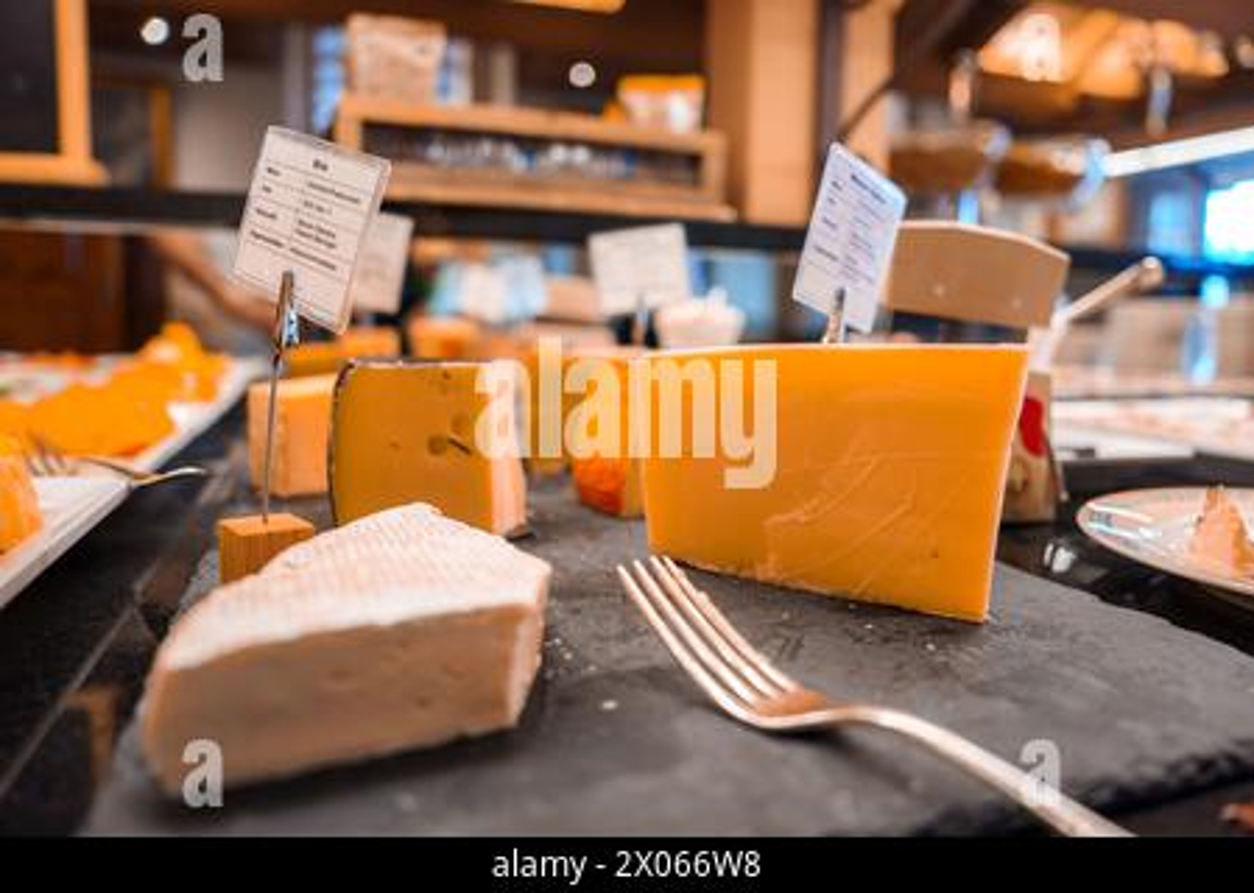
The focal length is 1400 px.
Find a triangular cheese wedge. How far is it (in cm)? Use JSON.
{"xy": [350, 651], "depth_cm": 38.0}
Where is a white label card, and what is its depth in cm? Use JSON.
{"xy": [308, 221], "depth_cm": 51.8}
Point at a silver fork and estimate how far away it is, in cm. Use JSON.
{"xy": [808, 707], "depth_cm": 39.4}
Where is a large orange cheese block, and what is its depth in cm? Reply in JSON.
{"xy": [842, 470], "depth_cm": 51.8}
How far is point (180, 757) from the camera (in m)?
0.365
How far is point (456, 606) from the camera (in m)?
0.388
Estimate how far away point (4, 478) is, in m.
0.474
